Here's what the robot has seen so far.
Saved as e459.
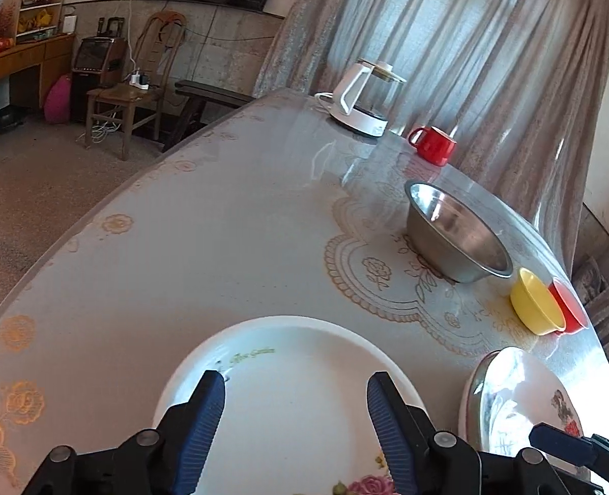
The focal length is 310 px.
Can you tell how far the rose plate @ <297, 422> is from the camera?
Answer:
15.2 centimeters or so.
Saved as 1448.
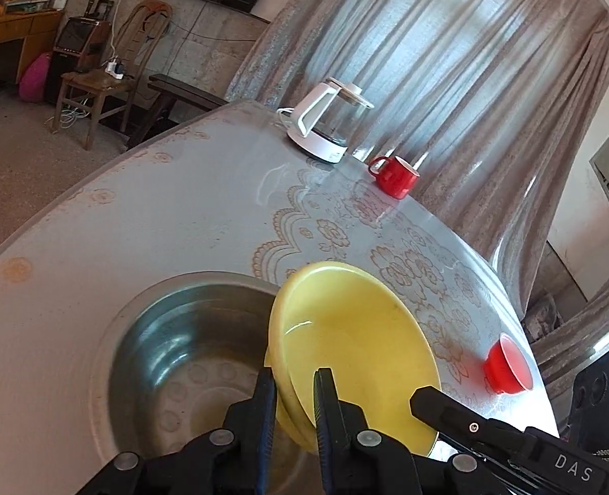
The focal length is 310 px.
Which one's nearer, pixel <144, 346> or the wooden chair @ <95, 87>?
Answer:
Pixel <144, 346> sits closer.
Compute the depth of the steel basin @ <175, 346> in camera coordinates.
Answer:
I'd estimate 18.1 centimeters.
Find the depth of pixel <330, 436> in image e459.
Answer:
Roughly 15.1 centimeters from the viewpoint.
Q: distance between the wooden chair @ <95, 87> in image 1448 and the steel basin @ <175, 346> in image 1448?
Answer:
Roughly 189.6 centimeters in a straight line.
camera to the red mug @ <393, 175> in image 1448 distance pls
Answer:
I'd say 73.6 centimeters.
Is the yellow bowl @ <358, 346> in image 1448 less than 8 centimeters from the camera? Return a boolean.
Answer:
False
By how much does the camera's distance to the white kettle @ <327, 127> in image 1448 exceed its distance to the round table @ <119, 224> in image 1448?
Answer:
36.9 centimeters farther.
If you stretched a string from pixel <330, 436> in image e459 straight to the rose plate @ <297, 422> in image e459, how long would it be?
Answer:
Estimated: 2.2 centimeters.
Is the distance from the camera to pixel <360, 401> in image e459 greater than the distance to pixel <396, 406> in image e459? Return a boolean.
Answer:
True
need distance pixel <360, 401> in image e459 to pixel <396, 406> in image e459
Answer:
About 9.9 centimeters apart.
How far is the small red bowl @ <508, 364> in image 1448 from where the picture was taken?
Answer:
Around 37.4 centimeters.
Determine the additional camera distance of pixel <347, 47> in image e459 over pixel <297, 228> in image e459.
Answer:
About 127.4 centimeters.
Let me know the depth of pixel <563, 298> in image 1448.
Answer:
About 214.2 centimeters from the camera.
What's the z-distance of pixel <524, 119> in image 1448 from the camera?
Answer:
Depth: 144.6 centimeters.
